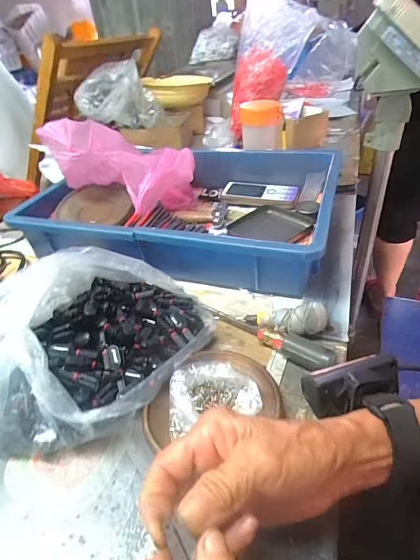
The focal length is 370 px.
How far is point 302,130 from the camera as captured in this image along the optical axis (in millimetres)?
766

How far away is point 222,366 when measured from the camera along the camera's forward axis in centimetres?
34.3

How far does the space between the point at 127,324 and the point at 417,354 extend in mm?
912

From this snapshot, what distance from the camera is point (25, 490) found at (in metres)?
0.288

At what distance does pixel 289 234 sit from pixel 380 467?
364 mm

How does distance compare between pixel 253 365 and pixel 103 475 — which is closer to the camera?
pixel 103 475

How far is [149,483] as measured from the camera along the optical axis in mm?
201

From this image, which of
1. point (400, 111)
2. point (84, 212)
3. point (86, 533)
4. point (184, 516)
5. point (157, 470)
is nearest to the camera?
point (184, 516)

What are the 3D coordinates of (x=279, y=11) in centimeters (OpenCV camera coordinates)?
(14.6, -56.3, 77.0)

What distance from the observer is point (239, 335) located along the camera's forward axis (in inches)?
15.49

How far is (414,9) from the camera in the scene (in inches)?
20.05

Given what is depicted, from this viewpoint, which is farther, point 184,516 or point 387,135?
point 387,135

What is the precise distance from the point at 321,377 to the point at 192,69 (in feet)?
4.862

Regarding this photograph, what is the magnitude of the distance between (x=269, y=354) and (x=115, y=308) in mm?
165

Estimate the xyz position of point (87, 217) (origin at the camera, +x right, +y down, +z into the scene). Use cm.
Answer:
(-17.4, -8.8, 52.0)

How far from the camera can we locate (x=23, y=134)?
1.301m

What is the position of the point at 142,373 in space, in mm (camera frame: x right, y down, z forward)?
(-61, 85, 334)

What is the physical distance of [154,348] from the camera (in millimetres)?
358

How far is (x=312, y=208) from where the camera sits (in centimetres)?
53.2

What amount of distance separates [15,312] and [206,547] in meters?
0.246

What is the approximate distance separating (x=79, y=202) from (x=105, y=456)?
14.37 inches

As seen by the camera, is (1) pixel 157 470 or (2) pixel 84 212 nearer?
(1) pixel 157 470

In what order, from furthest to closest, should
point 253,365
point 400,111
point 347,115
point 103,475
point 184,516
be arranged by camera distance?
point 347,115, point 400,111, point 253,365, point 103,475, point 184,516
